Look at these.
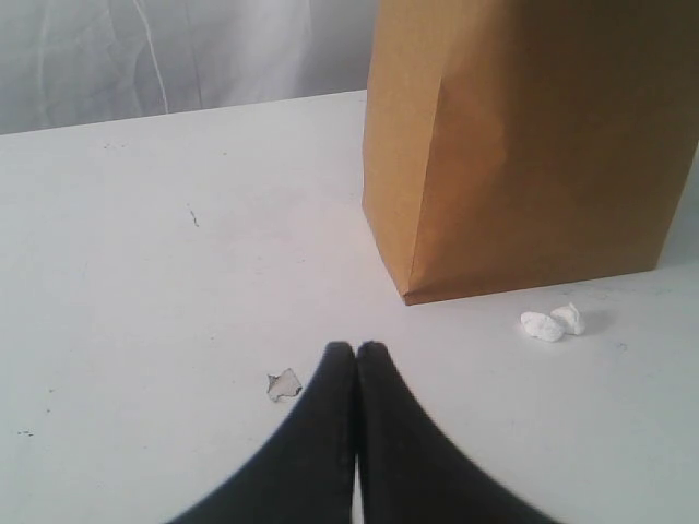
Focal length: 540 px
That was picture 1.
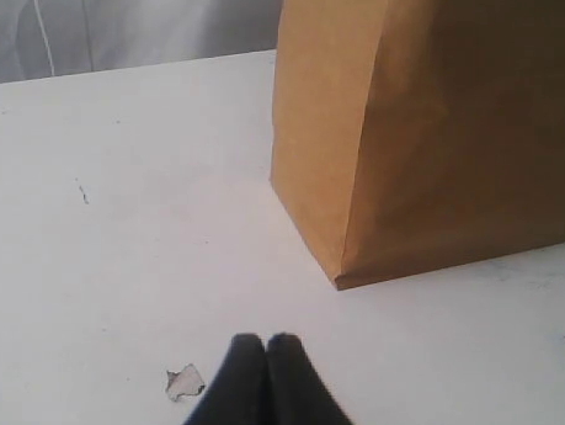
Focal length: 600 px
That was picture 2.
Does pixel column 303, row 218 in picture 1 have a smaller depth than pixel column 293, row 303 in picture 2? nope
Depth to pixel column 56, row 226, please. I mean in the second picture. 0.448 m
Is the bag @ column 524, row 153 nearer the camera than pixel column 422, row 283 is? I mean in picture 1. yep
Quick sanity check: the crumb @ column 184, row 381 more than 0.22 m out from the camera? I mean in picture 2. yep
